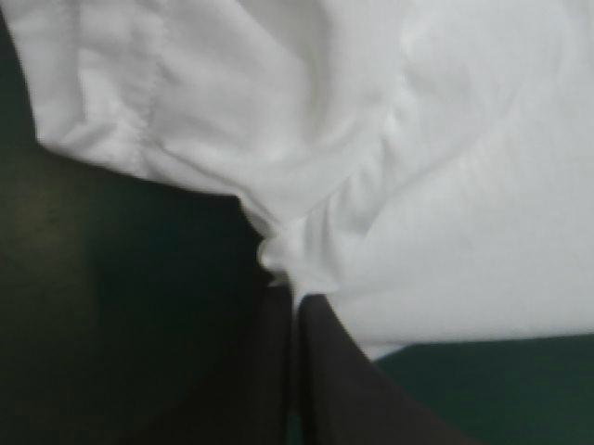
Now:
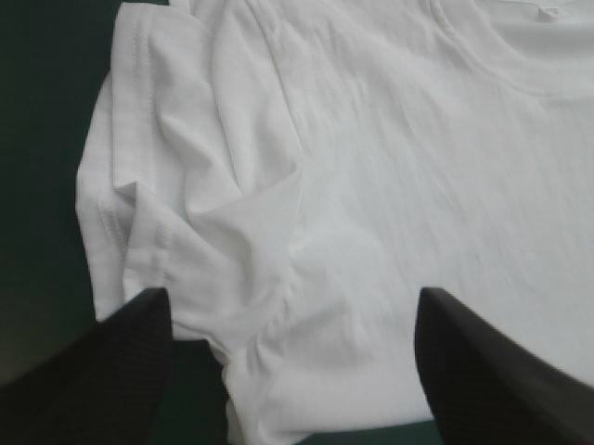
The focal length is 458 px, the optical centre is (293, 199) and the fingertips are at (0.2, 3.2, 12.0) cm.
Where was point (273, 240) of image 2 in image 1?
[371, 16]
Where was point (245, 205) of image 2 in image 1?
out of view
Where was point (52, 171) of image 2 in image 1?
out of view
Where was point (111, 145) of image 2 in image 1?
out of view
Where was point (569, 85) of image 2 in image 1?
out of view
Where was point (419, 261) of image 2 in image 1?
out of view
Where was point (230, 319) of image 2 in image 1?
[282, 166]
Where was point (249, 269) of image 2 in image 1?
[322, 75]
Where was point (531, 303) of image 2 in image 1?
out of view
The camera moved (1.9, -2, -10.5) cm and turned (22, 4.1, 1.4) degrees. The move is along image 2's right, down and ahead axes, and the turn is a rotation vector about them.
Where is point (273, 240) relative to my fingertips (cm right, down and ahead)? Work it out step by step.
Same point in image 1: (371, 16)
Lens distortion: small
Without the rotation = (371, 16) rotated by (-22, -4.1, -1.4) degrees = (331, 200)
Parallax in x = 331 - 273 = 58 px
Pixels from centre = 331 - 293 = 38 px
Depth = (focal length * move right - pixels from centre * move ahead) / parallax = (458 * 1.9 - 38 * (-10.5)) / 58 = (870.2 - (-399)) / 58 = 1269.2 / 58 = 21.9 cm
Right of the camera = (x - centre x) * depth / focal length = (273 - 293) * 21.9 / 458 = -1.0 cm
Down from the camera = (y - centre y) * depth / focal length = (240 - 199) * 21.9 / 458 = 2.0 cm
From the fingertips = (right, down, depth) - fingertips = (-1.0, 2.0, 21.9) - (0.2, 3.2, 12.0) = (-1.2, -1.2, 9.9) cm
If I closed now, would that point be between the fingertips? no
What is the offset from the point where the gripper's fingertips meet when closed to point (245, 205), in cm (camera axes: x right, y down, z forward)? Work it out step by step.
Same point in image 1: out of view, so can't triangulate
Estimated depth ~ 21.5 cm
Right of the camera = (x - centre x) * depth / focal length = (245 - 293) * 21.5 / 458 = -2.3 cm
Down from the camera = (y - centre y) * depth / focal length = (205 - 199) * 21.5 / 458 = 0.3 cm
From the fingertips = (right, down, depth) - fingertips = (-2.3, 0.3, 21.5) - (0.2, 3.2, 12.0) = (-2.5, -2.9, 9.5) cm
If I closed now, would that point be between the fingertips? no
